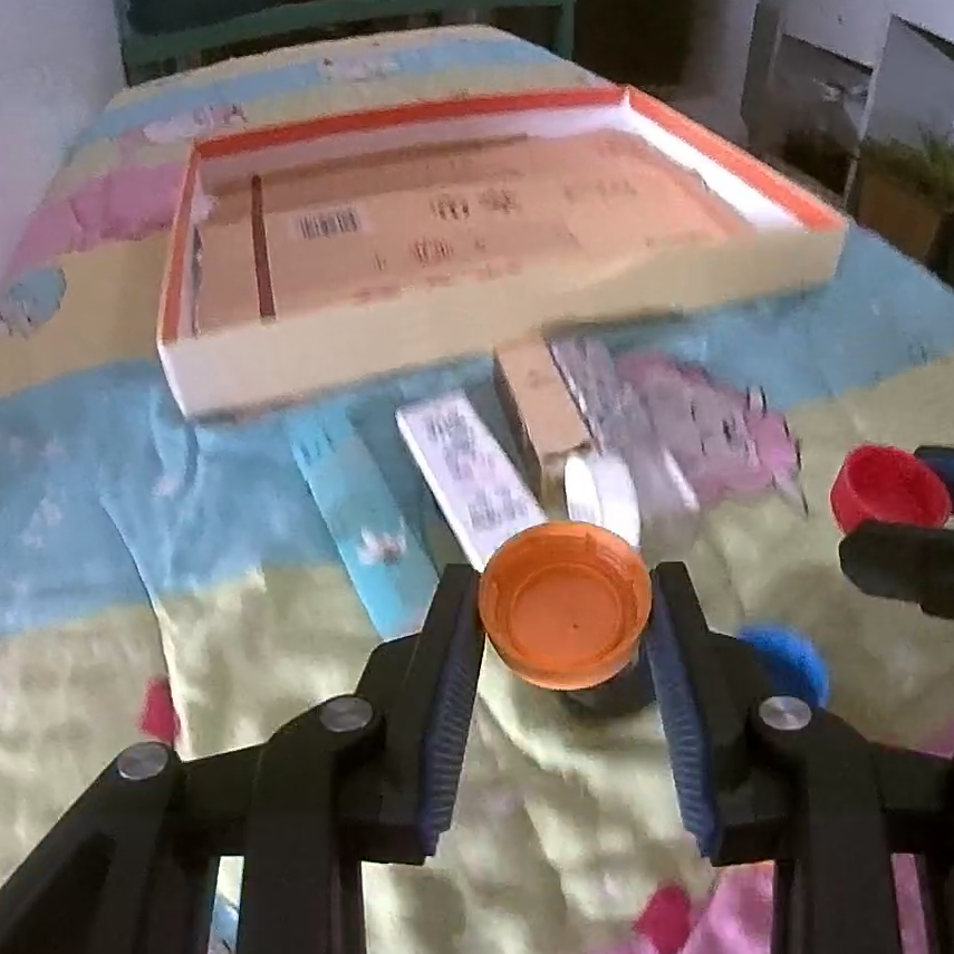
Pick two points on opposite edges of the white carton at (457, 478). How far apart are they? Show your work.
True size ≈ 2.5 cm
Endpoints: (433, 494), (503, 451)
Size in pixels = √((503 − 433)² + (494 − 451)²) = 82 px
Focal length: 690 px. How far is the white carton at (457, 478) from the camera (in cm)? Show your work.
Depth = focal length × true size / size in pixels = 690 × 2.5 / 82 = 21.0 cm
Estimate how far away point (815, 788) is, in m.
0.064
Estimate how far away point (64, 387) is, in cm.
22.6
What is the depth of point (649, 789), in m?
0.141
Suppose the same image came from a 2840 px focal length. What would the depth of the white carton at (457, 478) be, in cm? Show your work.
Depth = focal length × true size / size in pixels = 2840 × 2.5 / 82 = 86.6 cm
